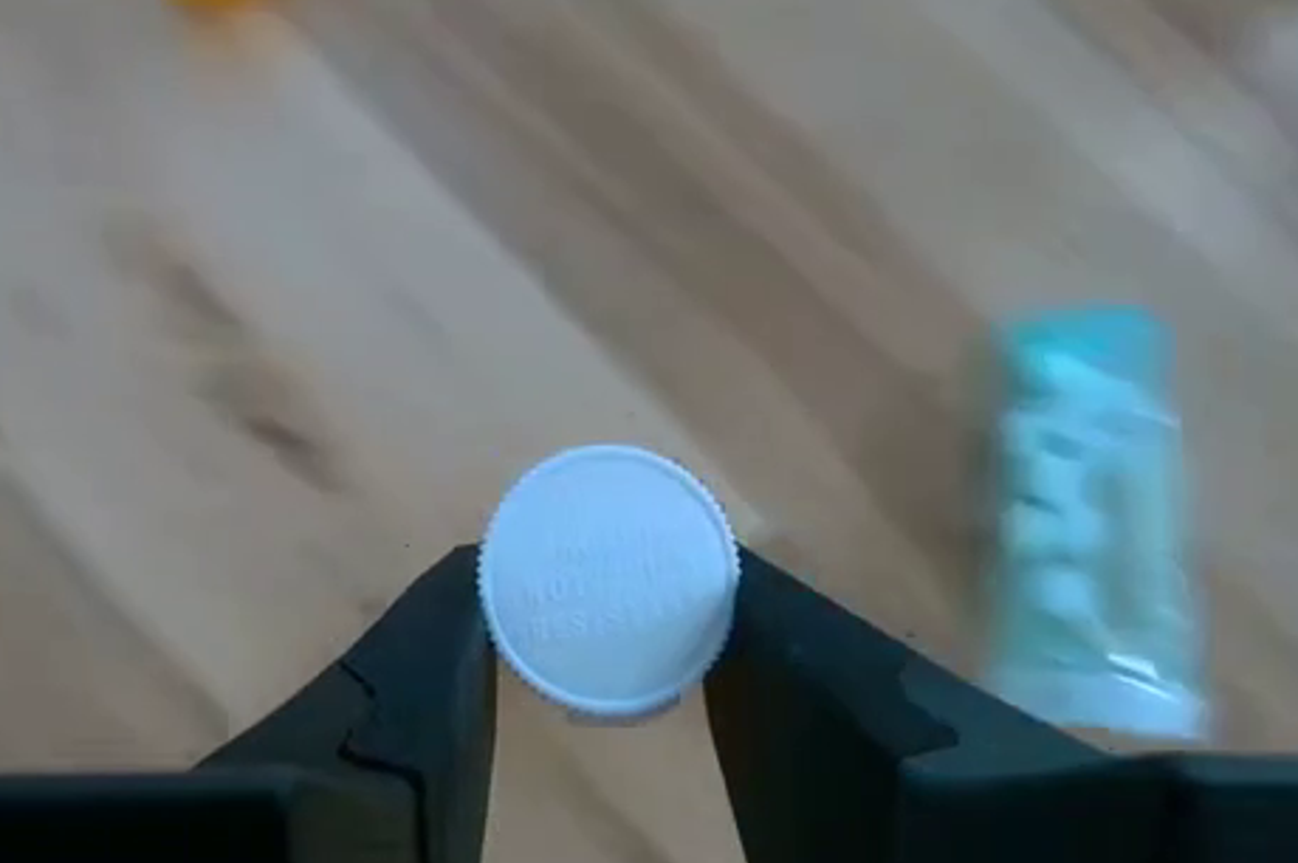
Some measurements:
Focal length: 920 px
For this image, determine the depth of the light blue bottle. Round it.
15 centimeters

Before I do anything, I need to know how wide the light blue bottle is. Round it.
3 centimeters

Measure longest side of the light blue bottle. Round it.
7 centimeters

